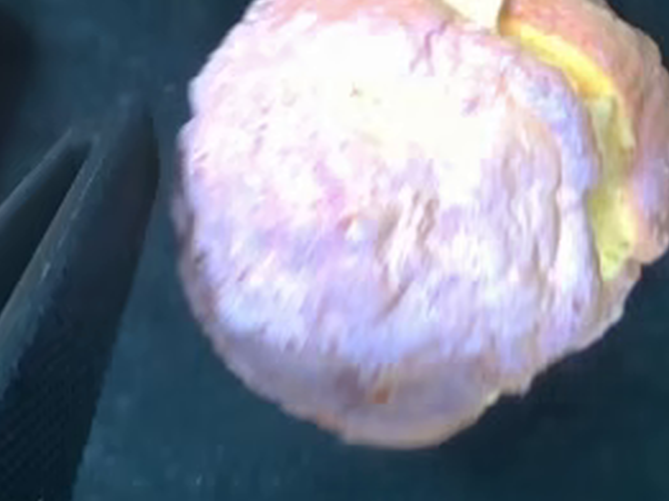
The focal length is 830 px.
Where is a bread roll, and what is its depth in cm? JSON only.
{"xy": [437, 182], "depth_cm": 9.3}
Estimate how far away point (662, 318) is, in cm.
15.8
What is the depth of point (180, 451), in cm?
16.9
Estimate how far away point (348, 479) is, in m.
0.17
